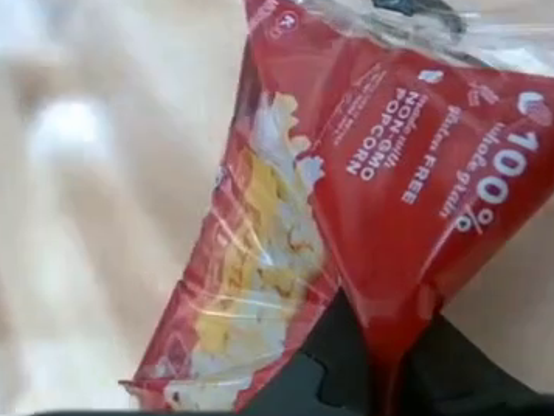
Q1. How far from the camera would you say pixel (x=394, y=404) is? (Unit: cm) Number only.
A1. 7.8

Q2. How much extra depth does pixel (x=235, y=65) have over pixel (x=371, y=270)? (Unit: cm) Number only.
A2. 10.3

Q3. What is the depth value of pixel (x=214, y=325)? (Unit: cm) Number only.
A3. 13.2

Q4. I'm trying to figure out if pixel (x=69, y=13) or pixel (x=433, y=78) is closer to the camera. Which?
A4. pixel (x=433, y=78)

